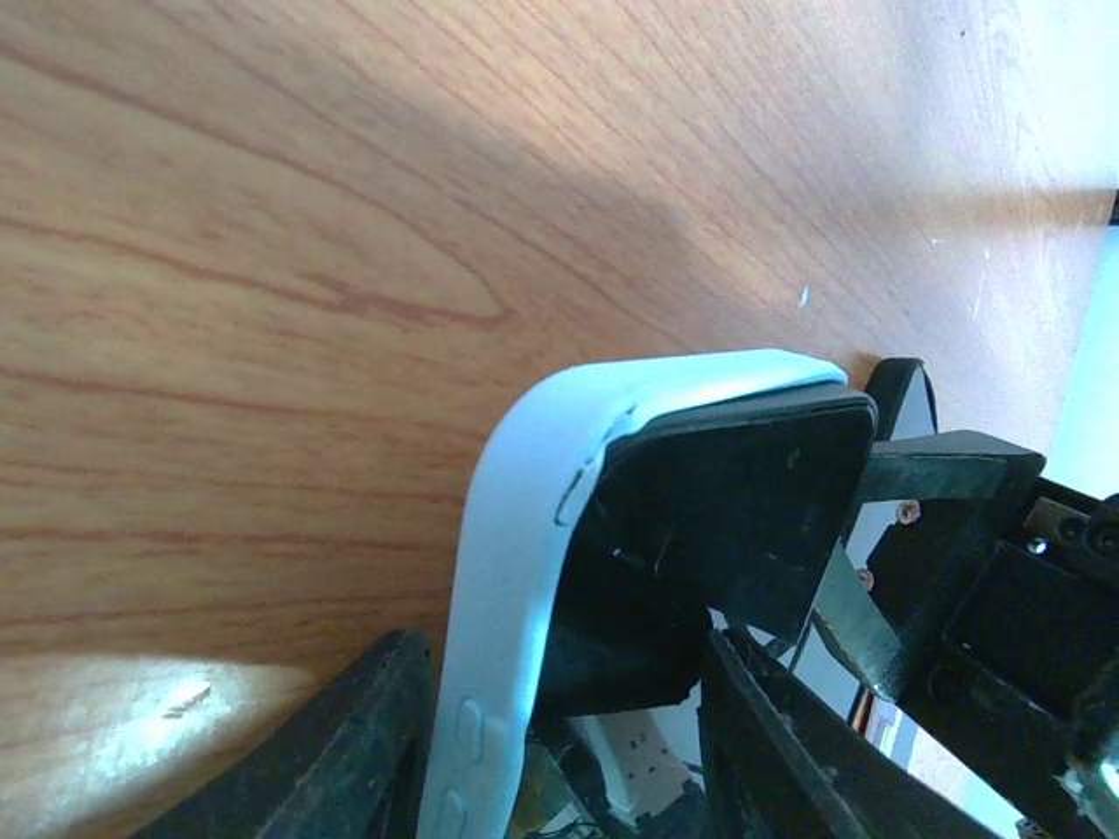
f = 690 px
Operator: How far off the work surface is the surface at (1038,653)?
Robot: Approximately 2.5 in
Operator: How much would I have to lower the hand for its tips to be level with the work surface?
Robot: Approximately 0.7 in
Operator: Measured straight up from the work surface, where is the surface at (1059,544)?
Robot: Approximately 2.4 in
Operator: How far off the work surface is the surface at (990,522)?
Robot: Approximately 1.9 in
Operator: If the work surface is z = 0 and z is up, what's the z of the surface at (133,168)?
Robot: Approximately 0.0 in
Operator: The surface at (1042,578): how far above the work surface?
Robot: Approximately 2.4 in
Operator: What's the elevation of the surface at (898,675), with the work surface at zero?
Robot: Approximately 1.5 in
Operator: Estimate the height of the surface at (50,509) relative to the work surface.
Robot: Approximately 0.0 in
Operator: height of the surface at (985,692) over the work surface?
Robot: Approximately 2.2 in
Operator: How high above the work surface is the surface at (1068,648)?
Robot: Approximately 2.6 in
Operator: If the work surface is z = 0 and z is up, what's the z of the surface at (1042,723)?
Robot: Approximately 2.6 in
